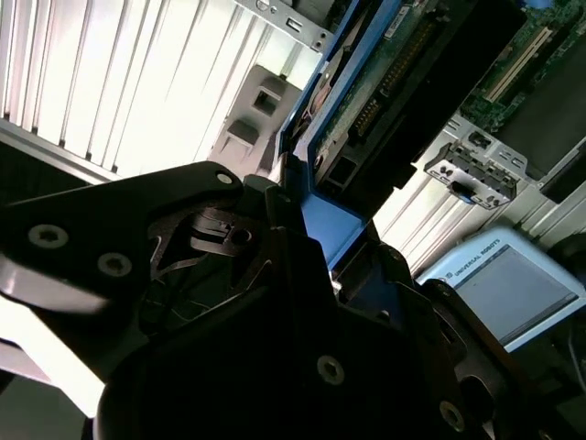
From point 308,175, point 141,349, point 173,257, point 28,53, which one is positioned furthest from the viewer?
point 28,53

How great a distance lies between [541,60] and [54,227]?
49.5 centimetres

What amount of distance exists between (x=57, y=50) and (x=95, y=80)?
54 millimetres

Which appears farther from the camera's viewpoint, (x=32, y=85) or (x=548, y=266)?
(x=548, y=266)

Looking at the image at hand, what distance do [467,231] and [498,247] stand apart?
0.159 feet

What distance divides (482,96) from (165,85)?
1.285ft

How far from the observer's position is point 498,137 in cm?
43.8

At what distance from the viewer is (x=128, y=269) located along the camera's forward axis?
0.068 m

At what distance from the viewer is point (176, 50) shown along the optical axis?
44.4 centimetres

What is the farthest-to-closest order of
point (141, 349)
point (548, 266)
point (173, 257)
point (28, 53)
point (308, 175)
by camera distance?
point (548, 266) > point (28, 53) > point (308, 175) > point (173, 257) > point (141, 349)

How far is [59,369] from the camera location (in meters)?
0.066

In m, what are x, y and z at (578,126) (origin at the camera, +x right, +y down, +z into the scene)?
(0.250, -0.080, 0.312)

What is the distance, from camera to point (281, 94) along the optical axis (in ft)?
1.399

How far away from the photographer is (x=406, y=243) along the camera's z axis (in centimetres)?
56.2

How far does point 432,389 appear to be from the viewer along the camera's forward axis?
0.248 feet

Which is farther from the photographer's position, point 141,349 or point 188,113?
point 188,113

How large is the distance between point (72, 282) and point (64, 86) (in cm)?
52.6

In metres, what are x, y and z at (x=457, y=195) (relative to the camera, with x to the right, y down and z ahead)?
(0.168, -0.023, 0.366)

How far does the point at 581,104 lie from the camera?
32.5 centimetres

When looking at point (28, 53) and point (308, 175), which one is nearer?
point (308, 175)

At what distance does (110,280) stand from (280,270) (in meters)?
0.037

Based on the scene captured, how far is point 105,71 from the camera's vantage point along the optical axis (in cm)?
46.3

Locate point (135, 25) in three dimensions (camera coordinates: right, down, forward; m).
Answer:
(-0.189, -0.233, 0.432)
